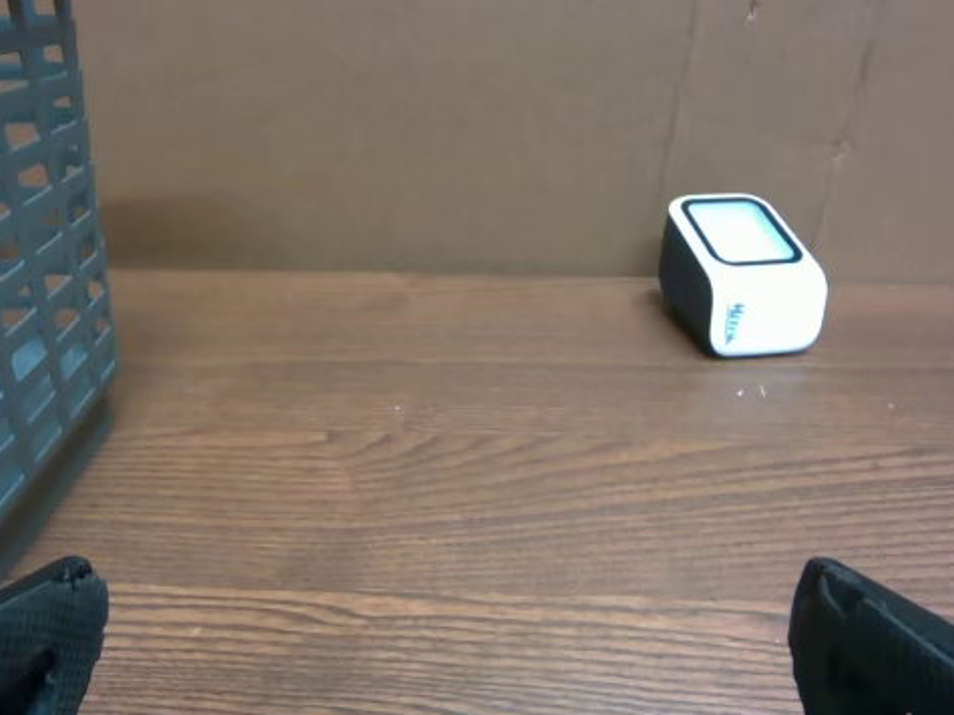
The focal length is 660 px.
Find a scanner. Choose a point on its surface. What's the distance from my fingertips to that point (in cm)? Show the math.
Where the fingertips would meet: pixel (431, 595), depth ~ 9.5 cm
Scanner: pixel (742, 274), depth ~ 45.4 cm
Forward = object depth - fingertip depth = 45.4 - 9.5 = 35.9 cm
Right of the fingertips ~ 21.4 cm
Down from the fingertips ~ -9.7 cm
Total distance = sqrt(forward**2 + right**2 + down**2) = sqrt(35.9**2 + 21.4**2 + (-9.7)**2) = 42.9 cm
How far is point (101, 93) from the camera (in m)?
0.565
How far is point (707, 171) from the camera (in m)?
0.563
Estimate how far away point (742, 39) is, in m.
0.508
